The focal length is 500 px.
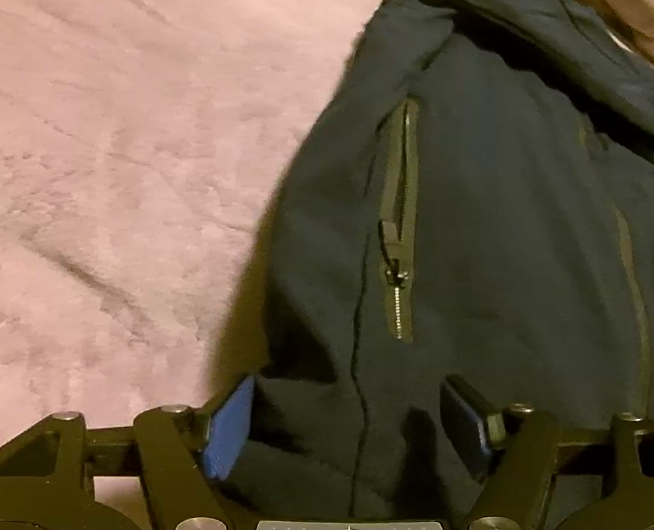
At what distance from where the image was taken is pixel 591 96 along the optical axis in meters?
0.39

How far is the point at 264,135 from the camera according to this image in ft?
0.74

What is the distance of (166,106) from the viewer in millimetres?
211

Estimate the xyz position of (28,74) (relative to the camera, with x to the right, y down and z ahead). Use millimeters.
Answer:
(-138, -87, 187)

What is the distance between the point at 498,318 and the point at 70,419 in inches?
6.20

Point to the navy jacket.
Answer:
(511,223)

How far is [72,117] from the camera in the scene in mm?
187

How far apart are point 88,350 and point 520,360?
0.516ft

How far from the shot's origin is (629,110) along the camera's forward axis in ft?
1.33

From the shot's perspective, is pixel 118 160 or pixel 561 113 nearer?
pixel 118 160

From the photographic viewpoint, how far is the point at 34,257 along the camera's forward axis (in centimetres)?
15.4

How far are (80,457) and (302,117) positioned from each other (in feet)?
0.65

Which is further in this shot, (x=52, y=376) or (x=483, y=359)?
(x=483, y=359)

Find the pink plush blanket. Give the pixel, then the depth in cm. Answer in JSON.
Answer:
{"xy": [46, 126], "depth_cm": 18.0}

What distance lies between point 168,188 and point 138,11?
125mm

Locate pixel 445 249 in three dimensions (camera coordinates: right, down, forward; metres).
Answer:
(0.049, -0.006, 0.202)

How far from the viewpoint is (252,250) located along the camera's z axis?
19.3 cm

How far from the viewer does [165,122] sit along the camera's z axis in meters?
0.21

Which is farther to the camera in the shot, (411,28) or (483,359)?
(411,28)
